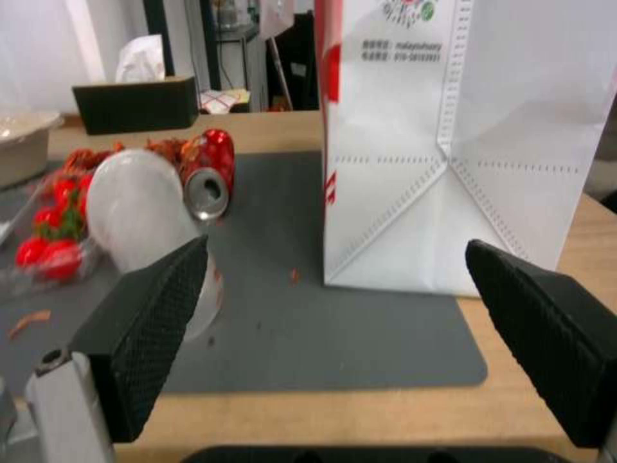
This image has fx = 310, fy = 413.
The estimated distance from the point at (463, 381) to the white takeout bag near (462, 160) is 0.126m.
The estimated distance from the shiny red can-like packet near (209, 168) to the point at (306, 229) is 0.143m.
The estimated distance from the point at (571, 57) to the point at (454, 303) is 0.161m.
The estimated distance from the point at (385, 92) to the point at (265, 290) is 0.170m.
